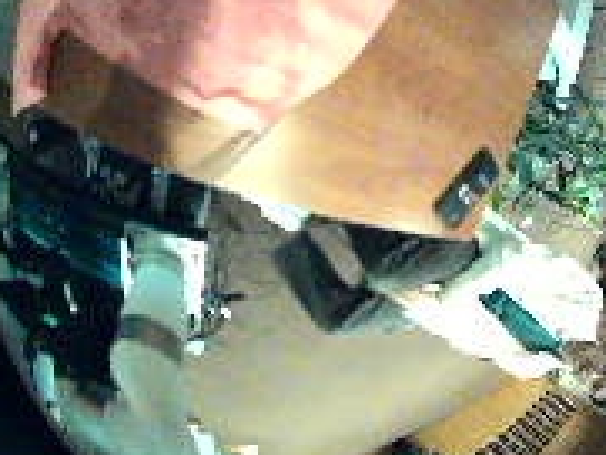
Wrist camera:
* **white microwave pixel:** not found
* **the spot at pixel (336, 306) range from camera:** 0.837m
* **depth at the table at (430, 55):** 0.263m
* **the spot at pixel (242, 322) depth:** 1.459m
